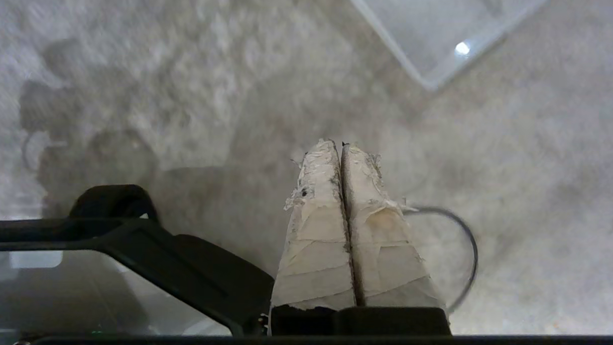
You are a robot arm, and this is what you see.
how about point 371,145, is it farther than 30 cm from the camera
yes
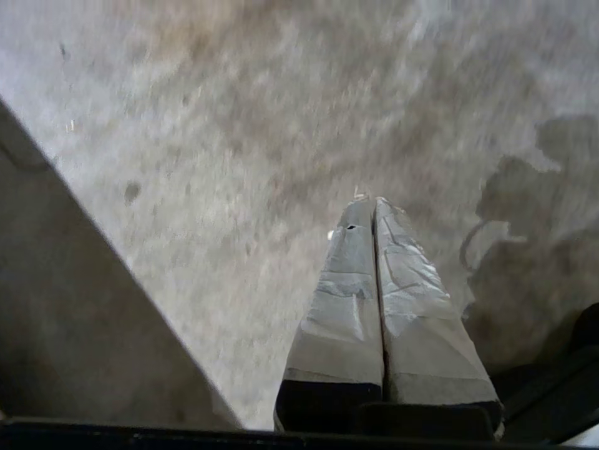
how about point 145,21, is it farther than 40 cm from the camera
yes
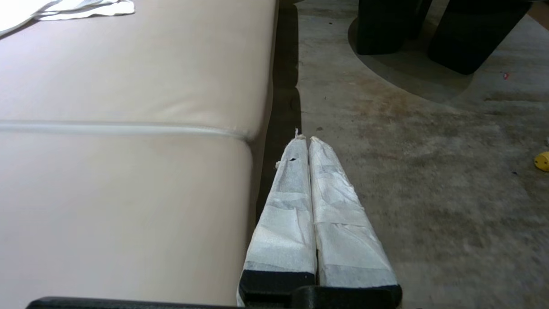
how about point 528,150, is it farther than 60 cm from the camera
yes
